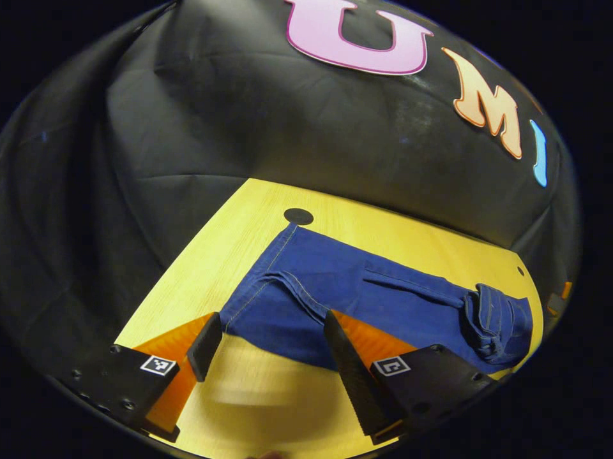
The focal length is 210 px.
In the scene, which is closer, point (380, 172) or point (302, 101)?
point (302, 101)

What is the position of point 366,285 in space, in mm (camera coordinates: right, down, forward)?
(82, 82, 253)

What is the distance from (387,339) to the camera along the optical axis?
3.86 inches

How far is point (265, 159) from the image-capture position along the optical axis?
0.431m

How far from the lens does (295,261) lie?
0.263 m

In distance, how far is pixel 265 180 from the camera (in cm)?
47.4

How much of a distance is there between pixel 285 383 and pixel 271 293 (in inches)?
4.37

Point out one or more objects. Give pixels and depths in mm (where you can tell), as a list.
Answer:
- yellow table [188, 280]: 198 mm
- waist [497, 318]

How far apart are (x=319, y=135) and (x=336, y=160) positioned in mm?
71

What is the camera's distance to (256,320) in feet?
0.577

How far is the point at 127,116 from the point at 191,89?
194mm

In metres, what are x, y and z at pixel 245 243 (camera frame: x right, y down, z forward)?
(-0.085, 0.023, 0.277)

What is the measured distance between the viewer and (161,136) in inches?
13.91

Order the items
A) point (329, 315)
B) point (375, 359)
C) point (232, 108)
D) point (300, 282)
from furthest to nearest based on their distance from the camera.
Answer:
point (232, 108) → point (300, 282) → point (329, 315) → point (375, 359)

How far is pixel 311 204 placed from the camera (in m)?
0.428

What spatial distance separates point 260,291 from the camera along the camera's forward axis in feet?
0.683

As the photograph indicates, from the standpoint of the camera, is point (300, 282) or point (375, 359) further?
point (300, 282)

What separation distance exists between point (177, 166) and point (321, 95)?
14.98 inches
